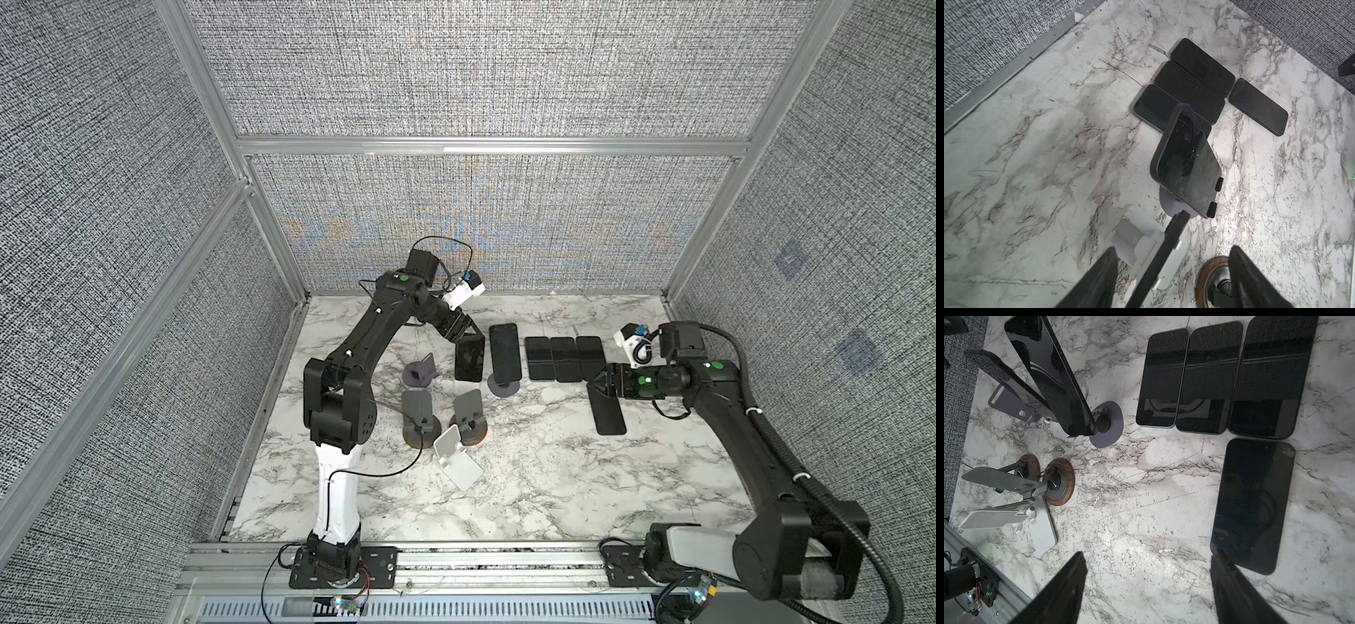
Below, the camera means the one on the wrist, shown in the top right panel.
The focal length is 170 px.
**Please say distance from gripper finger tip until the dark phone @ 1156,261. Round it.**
2 cm

